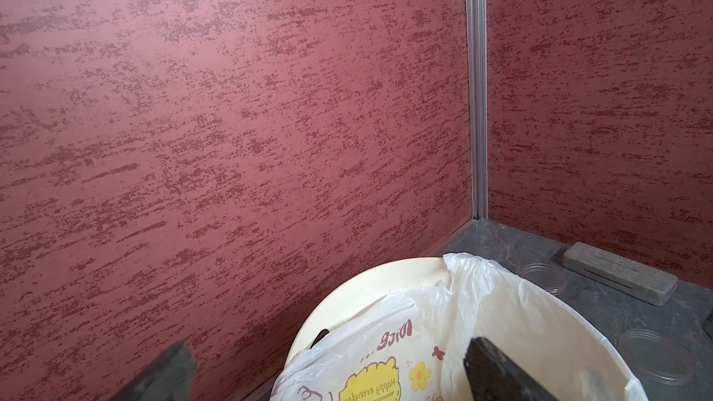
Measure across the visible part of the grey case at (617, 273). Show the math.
Real span: about 6.9 cm
Edge pixels: (613, 287), (624, 257)
Apparent span = sqrt((624 - 613)^2 + (287 - 257)^2) = 32 px
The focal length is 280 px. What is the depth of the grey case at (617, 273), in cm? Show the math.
Distance from the camera = focal length * real span / apparent span = 280 * 6.9 / 32 = 60.4 cm
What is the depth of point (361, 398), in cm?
30.8
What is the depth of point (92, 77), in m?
0.341
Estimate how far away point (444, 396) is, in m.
0.378
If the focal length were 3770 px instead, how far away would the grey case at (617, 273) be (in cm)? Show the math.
Distance from the camera = focal length * real span / apparent span = 3770 * 6.9 / 32 = 812.9 cm
